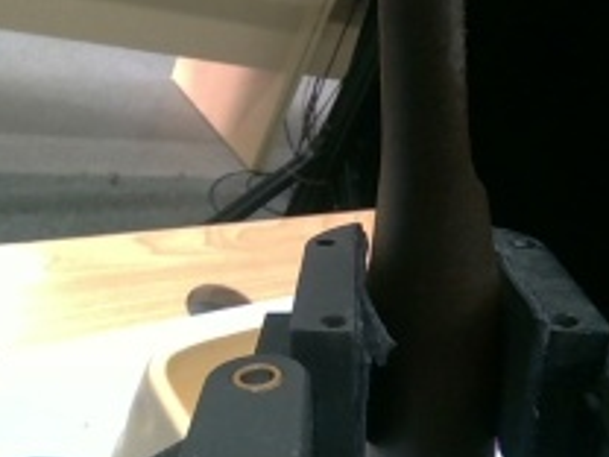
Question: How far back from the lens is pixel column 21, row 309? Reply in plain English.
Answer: I'd estimate 370mm.

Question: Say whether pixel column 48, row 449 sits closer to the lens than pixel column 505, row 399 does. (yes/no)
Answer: No

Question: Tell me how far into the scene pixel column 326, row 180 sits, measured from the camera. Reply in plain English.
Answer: Around 1621mm.

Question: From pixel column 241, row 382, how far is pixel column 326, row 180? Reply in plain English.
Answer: Roughly 1556mm.

